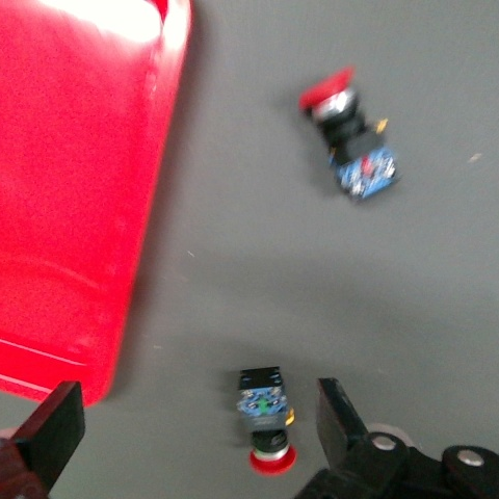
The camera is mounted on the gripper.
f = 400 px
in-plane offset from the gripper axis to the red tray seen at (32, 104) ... Left: 5 inches and up: 6 inches
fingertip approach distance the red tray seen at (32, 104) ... 6 inches
